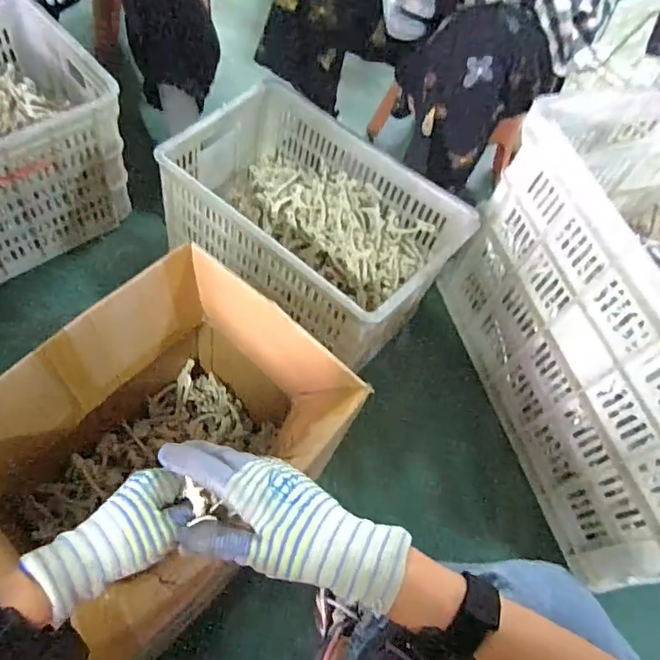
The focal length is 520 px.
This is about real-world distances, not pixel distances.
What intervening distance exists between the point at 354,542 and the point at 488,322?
0.756m

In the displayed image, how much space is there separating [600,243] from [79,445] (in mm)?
770

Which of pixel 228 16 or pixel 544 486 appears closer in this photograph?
pixel 544 486

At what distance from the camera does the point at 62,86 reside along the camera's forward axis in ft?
3.435

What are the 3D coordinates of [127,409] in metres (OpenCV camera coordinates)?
(-0.312, 0.122, 0.748)

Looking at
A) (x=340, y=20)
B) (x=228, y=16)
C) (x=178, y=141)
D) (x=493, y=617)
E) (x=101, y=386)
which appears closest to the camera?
(x=493, y=617)

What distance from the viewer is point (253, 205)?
1.044m

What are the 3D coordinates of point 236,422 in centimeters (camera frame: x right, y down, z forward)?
(-15.6, 15.3, 82.3)

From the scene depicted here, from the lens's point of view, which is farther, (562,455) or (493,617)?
(562,455)

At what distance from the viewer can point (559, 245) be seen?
85.3cm

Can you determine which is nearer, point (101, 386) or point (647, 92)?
point (101, 386)

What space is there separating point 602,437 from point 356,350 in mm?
370

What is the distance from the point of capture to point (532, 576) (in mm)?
427

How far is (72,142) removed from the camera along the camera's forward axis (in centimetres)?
87.7

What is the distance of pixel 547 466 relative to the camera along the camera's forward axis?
3.065 feet

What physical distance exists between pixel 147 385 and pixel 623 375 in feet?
2.216

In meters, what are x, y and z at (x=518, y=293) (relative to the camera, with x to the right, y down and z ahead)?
(0.308, -0.054, 0.956)

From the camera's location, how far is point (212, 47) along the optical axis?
110.7 cm

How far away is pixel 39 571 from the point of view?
30.8 centimetres

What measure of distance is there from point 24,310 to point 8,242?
0.136m

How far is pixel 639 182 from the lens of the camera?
108.8 centimetres

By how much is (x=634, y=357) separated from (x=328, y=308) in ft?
1.351

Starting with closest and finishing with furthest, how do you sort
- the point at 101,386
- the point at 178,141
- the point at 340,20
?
1. the point at 101,386
2. the point at 178,141
3. the point at 340,20
